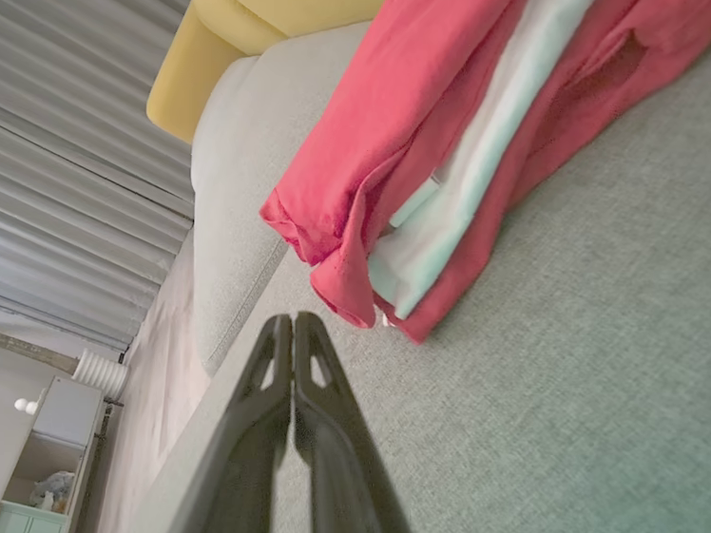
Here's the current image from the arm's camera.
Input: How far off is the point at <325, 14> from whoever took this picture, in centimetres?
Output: It's 88.0cm away.
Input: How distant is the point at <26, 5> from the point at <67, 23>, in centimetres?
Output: It comes to 26.3cm.
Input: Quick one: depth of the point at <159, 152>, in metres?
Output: 3.374m.
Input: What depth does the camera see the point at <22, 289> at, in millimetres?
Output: The point at <22, 289> sits about 3405mm away.
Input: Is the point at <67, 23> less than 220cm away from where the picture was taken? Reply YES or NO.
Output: NO
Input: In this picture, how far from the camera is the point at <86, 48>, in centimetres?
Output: About 299.2cm.
